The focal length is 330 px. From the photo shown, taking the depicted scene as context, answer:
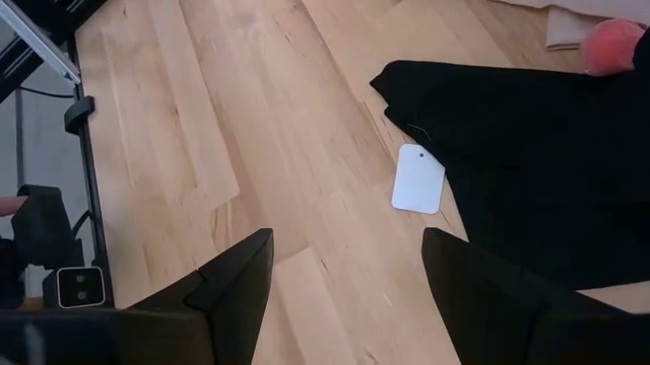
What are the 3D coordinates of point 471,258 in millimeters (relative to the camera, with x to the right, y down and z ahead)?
(37, 18, 82)

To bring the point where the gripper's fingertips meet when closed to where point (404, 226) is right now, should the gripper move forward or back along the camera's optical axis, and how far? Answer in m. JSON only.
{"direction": "forward", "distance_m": 0.144}

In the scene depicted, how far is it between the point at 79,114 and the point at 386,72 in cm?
43.6

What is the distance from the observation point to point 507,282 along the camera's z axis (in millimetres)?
69

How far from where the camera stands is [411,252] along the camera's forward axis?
24.7 centimetres

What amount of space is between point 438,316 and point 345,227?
3.72 inches

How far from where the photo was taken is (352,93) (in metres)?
0.295

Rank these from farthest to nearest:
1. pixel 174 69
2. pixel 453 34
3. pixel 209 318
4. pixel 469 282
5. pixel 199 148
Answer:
pixel 174 69 > pixel 199 148 > pixel 453 34 > pixel 469 282 > pixel 209 318

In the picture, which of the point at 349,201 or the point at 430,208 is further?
the point at 349,201

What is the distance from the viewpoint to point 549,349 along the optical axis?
5.7 centimetres

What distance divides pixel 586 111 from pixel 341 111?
0.177 meters

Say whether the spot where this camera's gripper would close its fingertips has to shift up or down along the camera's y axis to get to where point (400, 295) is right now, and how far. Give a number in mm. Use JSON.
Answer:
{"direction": "down", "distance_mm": 63}

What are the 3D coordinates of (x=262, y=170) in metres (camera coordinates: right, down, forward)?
(-0.058, -0.014, 0.318)

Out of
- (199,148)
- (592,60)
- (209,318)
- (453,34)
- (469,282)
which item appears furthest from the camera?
(199,148)

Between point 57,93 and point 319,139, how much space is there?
0.476 m

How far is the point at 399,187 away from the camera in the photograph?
0.850 feet

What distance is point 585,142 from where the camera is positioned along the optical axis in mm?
210

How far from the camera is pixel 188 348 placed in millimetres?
51

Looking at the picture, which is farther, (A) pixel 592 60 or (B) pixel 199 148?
(B) pixel 199 148

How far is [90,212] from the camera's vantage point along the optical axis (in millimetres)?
417

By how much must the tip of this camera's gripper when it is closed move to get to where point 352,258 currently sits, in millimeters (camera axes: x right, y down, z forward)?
(14, 39, 155)

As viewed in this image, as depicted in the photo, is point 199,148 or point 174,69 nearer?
point 199,148

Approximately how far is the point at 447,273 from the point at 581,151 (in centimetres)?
18.5

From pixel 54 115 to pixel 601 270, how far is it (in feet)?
2.231

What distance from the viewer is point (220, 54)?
0.377 metres

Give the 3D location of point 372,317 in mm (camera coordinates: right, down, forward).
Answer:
(38, 100, 249)

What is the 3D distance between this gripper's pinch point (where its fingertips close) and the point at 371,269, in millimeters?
157
